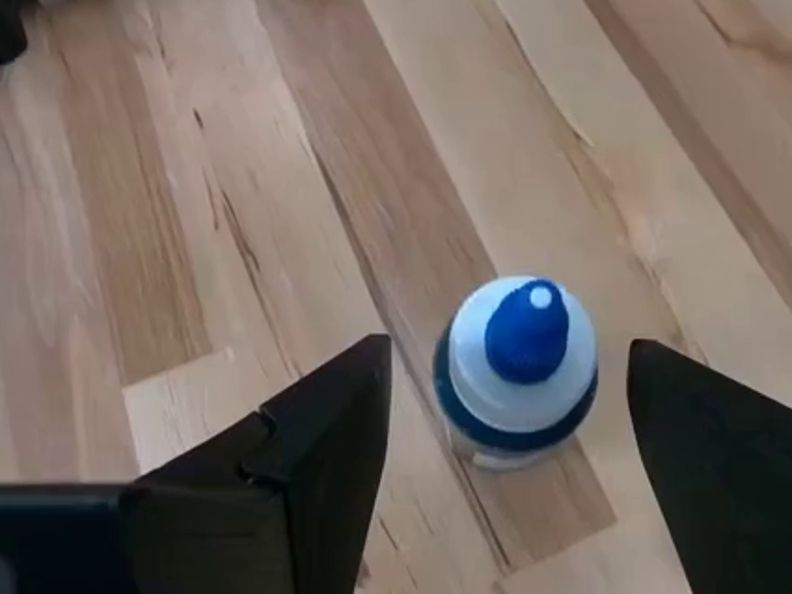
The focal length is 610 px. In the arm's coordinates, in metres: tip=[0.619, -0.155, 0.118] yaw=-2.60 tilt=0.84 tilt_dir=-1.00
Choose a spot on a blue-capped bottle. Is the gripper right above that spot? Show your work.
Blue-capped bottle: at (517, 377)
Where the gripper would land: (522, 369)
Offset right in the picture ≈ -0.002 m
Offset up in the picture ≈ -0.005 m
Picture right, in the arm's axes = (cos(yaw), sin(yaw)) = (cos(-2.60), sin(-2.60)) = (-0.857, -0.516)
Picture up, in the arm's axes = (-sin(yaw), cos(yaw)) = (0.516, -0.857)
Move = offset right × picture right + offset up × picture up = -0.002 × (-0.857, -0.516) + (-0.005) × (0.516, -0.857) = (-0.001, 0.005) m
Target = tip + move = (0.619, -0.155) + (-0.001, 0.005) = (0.618, -0.150) m
Length of the move = √((-0.001)² + 0.005²) = 0.005 m
Lined up (within 0.02 m)? 0.005 < 0.02, so yes
